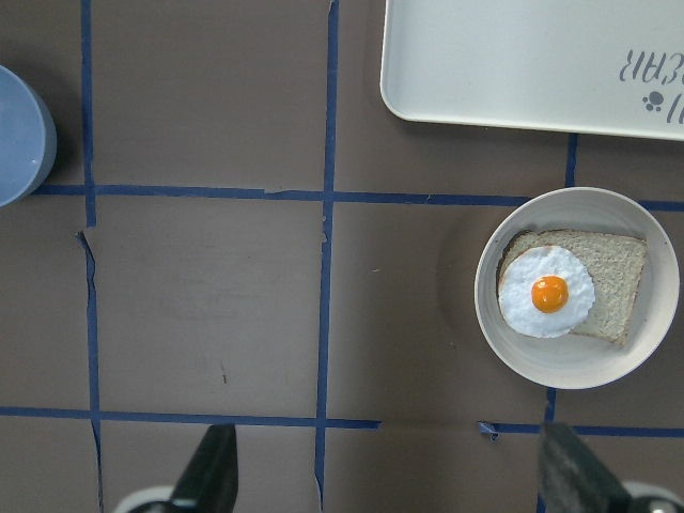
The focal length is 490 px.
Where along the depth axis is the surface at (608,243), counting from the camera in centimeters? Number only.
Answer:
48.2
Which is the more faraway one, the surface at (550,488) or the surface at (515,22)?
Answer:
surface at (515,22)
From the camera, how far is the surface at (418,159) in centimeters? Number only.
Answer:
49.5
